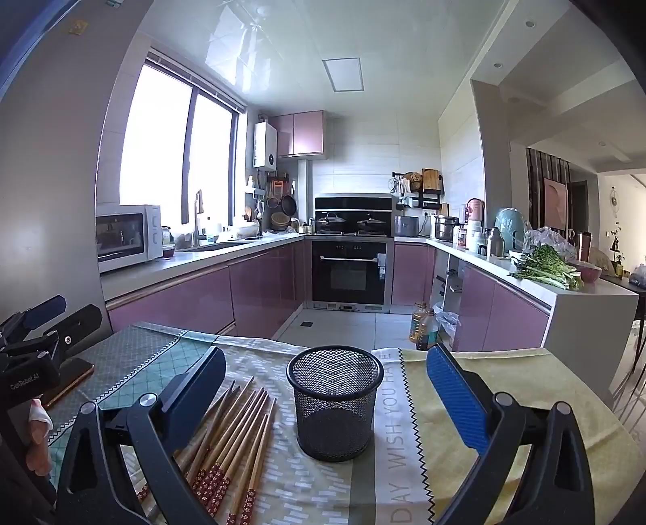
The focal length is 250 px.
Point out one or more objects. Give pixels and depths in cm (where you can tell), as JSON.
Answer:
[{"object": "oven", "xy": [349, 270], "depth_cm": 251.2}, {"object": "black mesh cup", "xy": [334, 404]}]

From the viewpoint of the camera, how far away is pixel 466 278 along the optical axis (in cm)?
124.3

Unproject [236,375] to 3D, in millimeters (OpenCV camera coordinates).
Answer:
(-137, 149, 348)

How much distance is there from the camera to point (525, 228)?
4.036 ft

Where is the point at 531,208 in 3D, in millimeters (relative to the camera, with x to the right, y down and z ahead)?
(2834, -973, 2411)

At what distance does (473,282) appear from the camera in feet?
3.71

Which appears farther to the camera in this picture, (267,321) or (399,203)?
(399,203)

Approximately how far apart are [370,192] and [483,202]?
150.5 cm

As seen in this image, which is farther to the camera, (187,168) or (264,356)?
(187,168)

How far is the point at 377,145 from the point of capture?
264.4 centimetres

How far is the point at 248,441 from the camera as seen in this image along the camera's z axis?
22.3 cm

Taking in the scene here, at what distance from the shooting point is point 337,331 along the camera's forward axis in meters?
2.14

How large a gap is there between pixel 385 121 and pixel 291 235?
73.16 inches

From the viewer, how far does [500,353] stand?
1.198ft

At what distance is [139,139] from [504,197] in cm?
258.6

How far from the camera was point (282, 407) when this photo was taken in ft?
0.94

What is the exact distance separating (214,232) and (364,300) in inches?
62.93

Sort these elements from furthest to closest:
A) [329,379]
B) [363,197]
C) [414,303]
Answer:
[363,197] → [414,303] → [329,379]
